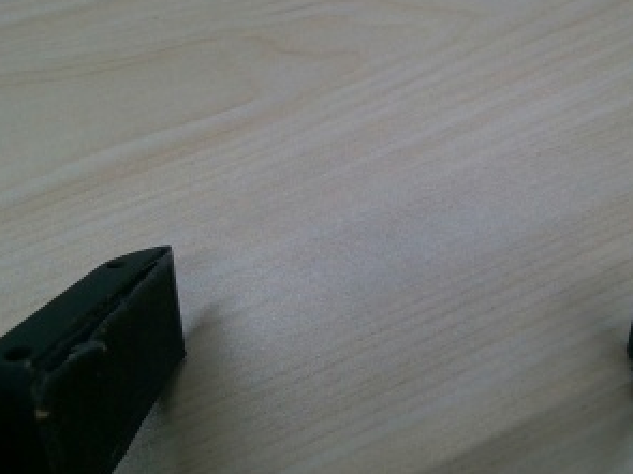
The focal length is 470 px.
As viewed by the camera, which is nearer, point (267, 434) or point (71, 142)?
point (267, 434)

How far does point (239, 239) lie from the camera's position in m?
0.112

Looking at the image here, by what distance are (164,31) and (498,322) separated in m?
0.128

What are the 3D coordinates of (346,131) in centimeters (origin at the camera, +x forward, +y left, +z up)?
(12.3, -0.8, 2.8)

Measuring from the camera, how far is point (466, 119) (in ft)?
0.400

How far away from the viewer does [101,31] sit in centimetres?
14.9

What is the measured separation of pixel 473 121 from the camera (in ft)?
0.398

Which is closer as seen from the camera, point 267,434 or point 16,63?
point 267,434

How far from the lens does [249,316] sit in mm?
104

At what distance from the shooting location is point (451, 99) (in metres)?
0.125

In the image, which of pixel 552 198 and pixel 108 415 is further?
pixel 552 198

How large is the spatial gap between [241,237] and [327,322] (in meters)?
0.030

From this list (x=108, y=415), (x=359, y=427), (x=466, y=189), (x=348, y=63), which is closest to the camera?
(x=108, y=415)

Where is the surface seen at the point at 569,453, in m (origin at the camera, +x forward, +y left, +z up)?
(0.084, -0.049, -0.042)

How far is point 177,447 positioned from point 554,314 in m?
0.083

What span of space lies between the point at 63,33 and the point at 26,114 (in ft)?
0.104

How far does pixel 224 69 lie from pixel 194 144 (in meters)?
0.027

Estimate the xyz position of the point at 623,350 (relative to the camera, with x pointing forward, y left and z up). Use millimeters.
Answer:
(92, -65, -24)

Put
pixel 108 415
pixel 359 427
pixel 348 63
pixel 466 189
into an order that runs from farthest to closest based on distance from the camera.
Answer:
pixel 348 63 → pixel 466 189 → pixel 359 427 → pixel 108 415

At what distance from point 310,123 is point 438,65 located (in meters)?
0.042

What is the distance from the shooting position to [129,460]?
0.093m

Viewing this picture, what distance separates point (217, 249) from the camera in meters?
0.112

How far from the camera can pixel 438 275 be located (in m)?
0.103
